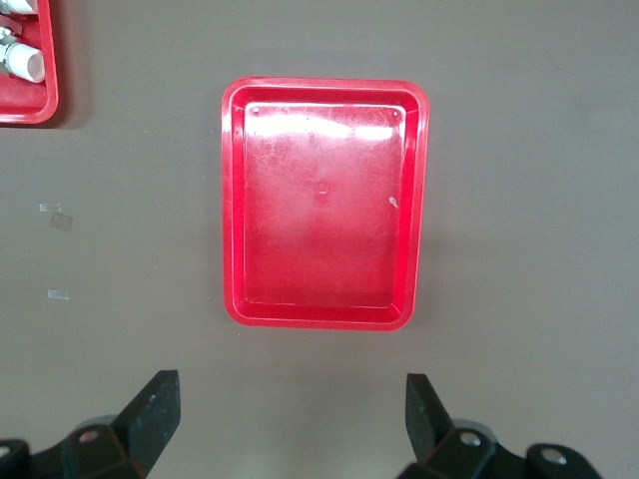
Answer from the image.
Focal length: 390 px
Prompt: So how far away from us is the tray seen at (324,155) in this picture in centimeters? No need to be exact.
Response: 53

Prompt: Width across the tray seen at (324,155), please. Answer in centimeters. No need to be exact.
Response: 27

